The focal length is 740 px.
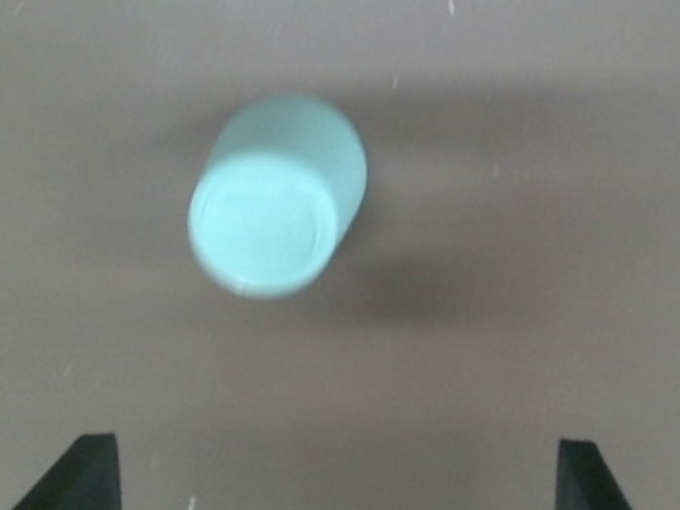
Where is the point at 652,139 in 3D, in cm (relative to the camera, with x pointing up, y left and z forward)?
(5.5, -14.9, 34.1)

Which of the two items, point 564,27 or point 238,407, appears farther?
point 238,407

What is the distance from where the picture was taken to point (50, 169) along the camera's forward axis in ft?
1.188

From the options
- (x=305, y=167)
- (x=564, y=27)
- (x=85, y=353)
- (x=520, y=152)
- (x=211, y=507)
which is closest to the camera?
(x=305, y=167)

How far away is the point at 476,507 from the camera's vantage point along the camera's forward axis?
1.368ft

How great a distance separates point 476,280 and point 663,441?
14.1cm

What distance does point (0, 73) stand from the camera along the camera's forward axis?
34.7cm

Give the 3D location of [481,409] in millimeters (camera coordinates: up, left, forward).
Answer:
(-81, -75, 395)

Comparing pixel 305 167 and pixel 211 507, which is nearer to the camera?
pixel 305 167

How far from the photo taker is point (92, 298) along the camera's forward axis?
0.384 meters

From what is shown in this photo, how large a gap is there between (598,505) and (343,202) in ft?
0.638

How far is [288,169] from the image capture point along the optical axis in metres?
0.270

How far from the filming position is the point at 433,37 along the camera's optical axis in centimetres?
33.0

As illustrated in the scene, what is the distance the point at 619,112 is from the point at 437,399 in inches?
6.83

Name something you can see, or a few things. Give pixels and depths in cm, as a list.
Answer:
- mint-green tumbler (278,196): 27.2 cm

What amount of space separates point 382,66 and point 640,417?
23.0 centimetres

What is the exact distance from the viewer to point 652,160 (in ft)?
1.129

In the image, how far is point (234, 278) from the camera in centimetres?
28.8
